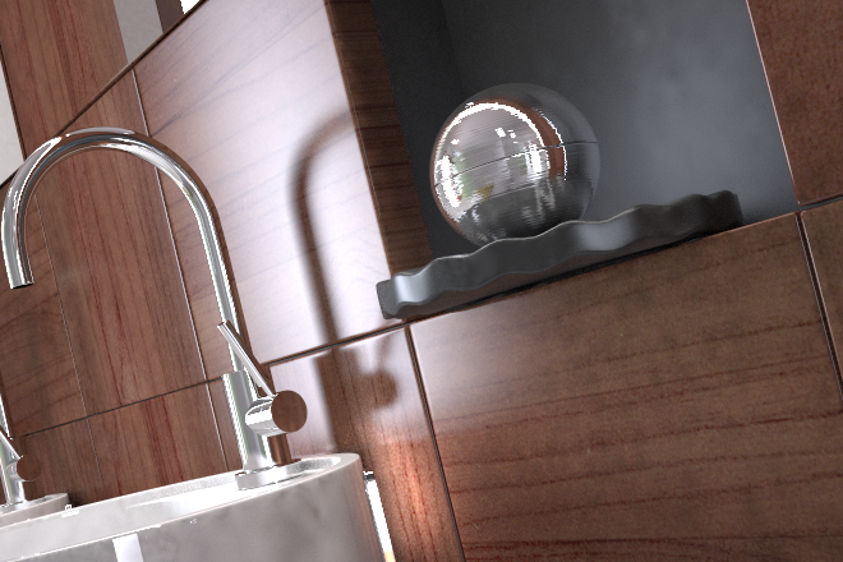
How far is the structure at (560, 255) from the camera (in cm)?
70.2
